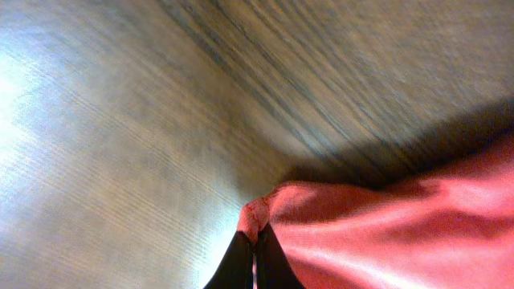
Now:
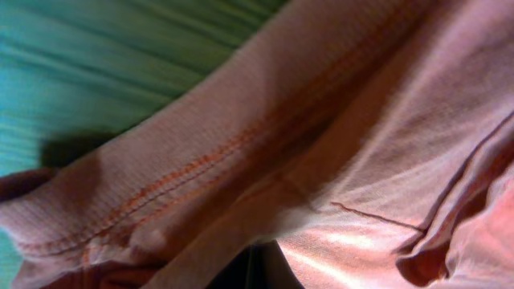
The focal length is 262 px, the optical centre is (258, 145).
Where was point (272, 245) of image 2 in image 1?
on the gripper
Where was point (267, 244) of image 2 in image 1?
on the gripper
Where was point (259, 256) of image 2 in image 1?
on the gripper
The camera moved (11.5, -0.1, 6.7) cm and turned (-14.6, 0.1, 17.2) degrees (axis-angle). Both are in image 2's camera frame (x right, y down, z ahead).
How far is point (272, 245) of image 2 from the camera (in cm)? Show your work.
In image 1: it moves with the camera, so can't triangulate
Depth by eye ≈ 7.5 cm
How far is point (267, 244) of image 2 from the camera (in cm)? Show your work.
In image 1: it moves with the camera, so can't triangulate
Depth by eye ≈ 7.6 cm
